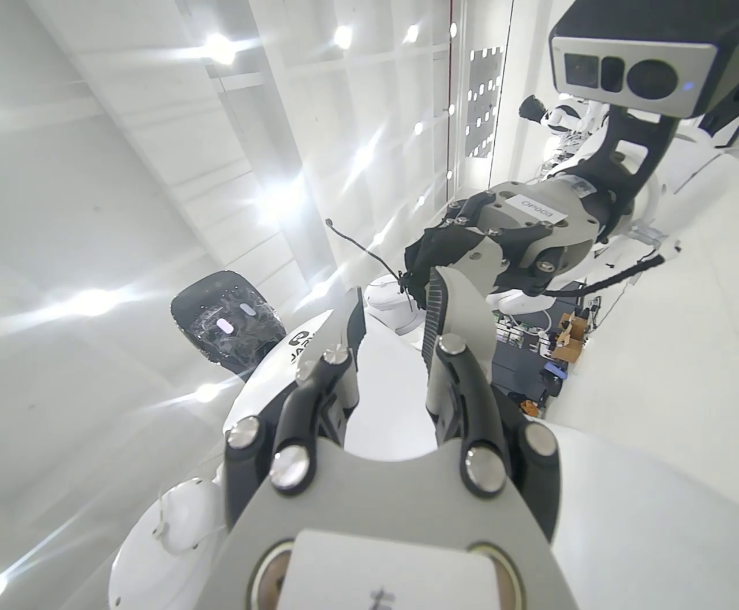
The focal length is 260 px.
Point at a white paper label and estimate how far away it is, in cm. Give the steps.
Pixel: (519, 202)
Edges: (509, 198), (560, 221)
Size in pixels = √((560 − 509)² + (221 − 198)²) = 56 px
Actual size ≈ 3.4 cm
Depth = focal length × actual size / size in pixels = 260 × 3.4 / 56 = 15.8 cm
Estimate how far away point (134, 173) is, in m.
3.004
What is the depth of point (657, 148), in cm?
14.4
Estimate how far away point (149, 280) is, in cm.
330.1
